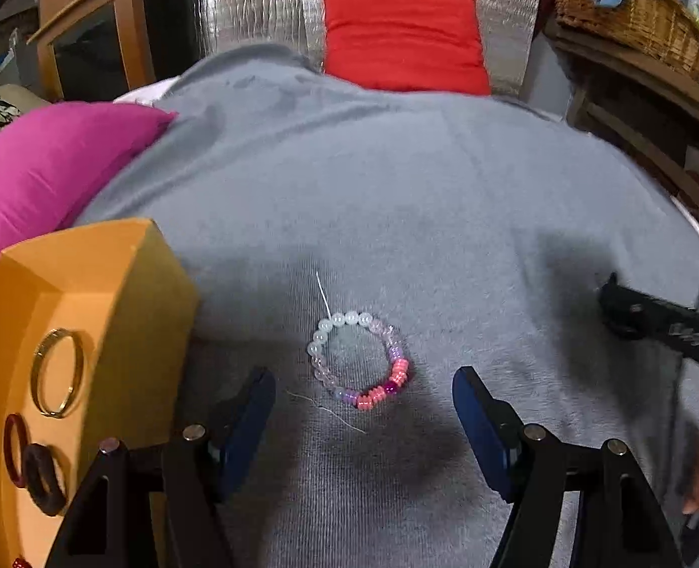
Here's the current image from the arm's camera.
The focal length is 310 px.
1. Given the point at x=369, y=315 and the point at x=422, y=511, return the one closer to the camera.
Should be the point at x=422, y=511.
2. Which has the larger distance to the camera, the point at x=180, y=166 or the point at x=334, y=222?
Farther: the point at x=180, y=166
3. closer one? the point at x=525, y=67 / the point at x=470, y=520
That would be the point at x=470, y=520.
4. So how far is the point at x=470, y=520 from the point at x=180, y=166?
approx 39.4 cm
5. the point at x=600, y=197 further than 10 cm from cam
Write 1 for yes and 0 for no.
1
